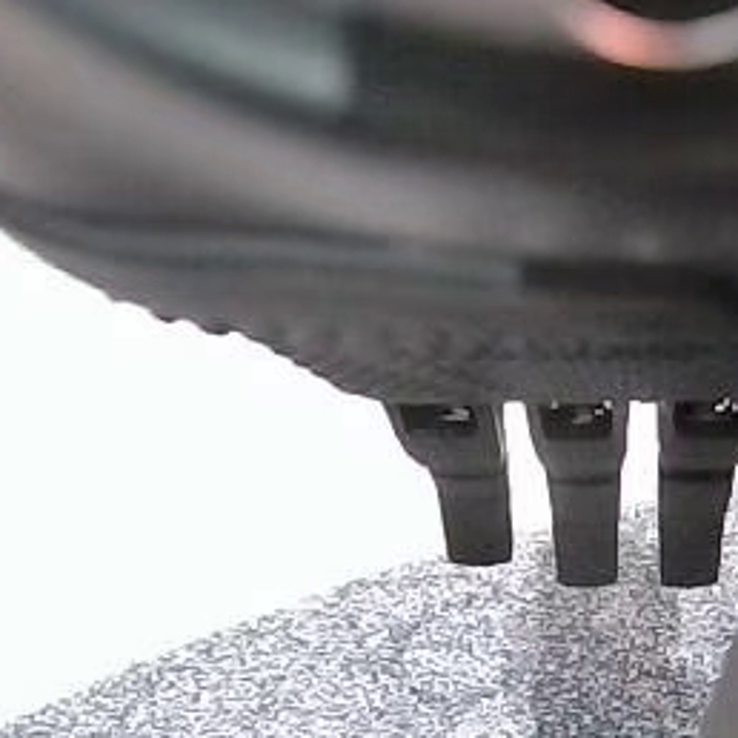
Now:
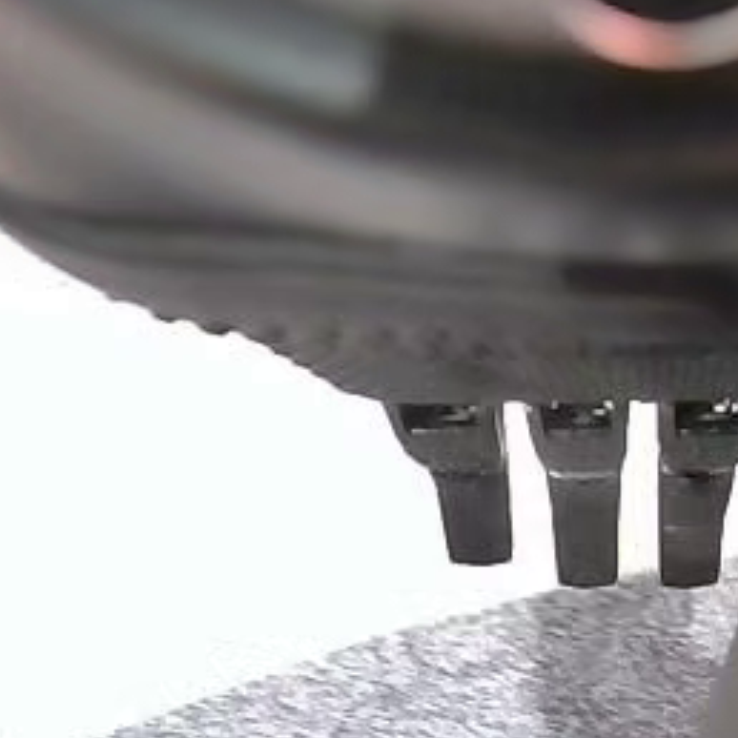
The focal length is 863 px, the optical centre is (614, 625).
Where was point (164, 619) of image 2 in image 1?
[174, 559]
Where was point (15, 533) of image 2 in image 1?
[25, 480]
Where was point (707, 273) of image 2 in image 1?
on the gripper
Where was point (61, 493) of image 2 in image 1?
[69, 440]
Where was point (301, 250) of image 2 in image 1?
on the gripper
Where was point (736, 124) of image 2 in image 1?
on the gripper
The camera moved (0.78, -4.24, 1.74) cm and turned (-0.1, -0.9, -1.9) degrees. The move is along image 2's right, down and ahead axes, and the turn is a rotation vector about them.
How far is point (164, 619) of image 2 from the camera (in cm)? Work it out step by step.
Match in image 1: (174, 559)
Lens distortion: small
Corrected for the turn = (174, 559) rotated by (0.1, 0.9, 1.9) degrees = (193, 544)
Parallax in y = 544 - 619 = -75 px
Pixels from centre = 544 - 625 = -81 px
Depth = (focal length · move down - pixels from centre · move ahead) / parallax = (863 · (-4.24) - (-81) · 1.74) / (-75) = (-3659.12 - (-140.94)) / (-75) = -3518.18 / (-75) = 46.9 cm
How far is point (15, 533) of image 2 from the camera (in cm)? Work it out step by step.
Match in image 1: (25, 480)
Lens distortion: small
Corrected for the turn = (25, 480) rotated by (0.1, 0.9, 1.9) degrees = (50, 461)
Parallax in y = 461 - 533 = -72 px
Pixels from centre = 461 - 625 = -164 px
Depth = (focal length · move down - pixels from centre · move ahead) / parallax = (863 · (-4.24) - (-164) · 1.74) / (-72) = (-3659.12 - (-285.36)) / (-72) = -3373.76 / (-72) = 46.9 cm
